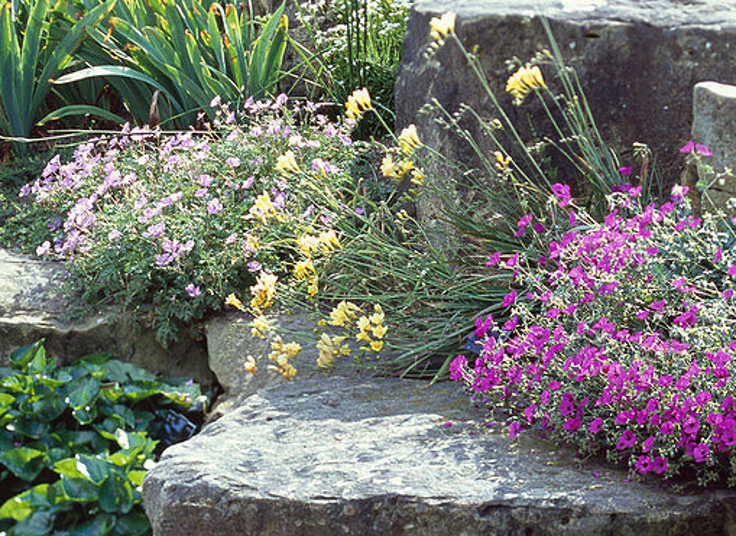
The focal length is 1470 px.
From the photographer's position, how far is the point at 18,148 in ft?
16.7

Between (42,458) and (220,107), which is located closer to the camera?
(42,458)

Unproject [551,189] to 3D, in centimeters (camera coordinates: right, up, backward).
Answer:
(49, 21, -393)

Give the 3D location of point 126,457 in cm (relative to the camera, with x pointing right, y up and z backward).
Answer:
(-60, -47, -364)

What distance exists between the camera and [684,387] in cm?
299

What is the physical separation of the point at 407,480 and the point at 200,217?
4.95 ft

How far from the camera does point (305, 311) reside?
13.4ft

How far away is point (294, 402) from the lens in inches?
139

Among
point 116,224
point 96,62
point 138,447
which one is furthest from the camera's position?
point 96,62

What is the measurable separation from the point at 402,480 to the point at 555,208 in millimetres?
1061

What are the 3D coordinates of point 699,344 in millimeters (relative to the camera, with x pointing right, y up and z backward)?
(694, -160, -3068)

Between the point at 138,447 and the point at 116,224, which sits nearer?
the point at 138,447

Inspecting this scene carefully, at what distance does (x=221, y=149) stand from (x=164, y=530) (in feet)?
5.54

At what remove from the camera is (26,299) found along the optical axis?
4.32 meters

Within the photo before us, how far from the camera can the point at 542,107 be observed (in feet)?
13.3

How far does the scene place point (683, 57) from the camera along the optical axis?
3894 millimetres

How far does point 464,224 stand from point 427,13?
0.63 m

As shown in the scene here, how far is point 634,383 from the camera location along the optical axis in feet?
10.0

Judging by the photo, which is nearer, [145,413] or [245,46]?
[145,413]

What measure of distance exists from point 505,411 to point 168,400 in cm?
110

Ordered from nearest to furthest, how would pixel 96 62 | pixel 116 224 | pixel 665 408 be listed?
1. pixel 665 408
2. pixel 116 224
3. pixel 96 62

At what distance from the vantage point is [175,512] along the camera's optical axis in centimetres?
309

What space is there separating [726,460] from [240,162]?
6.31 feet
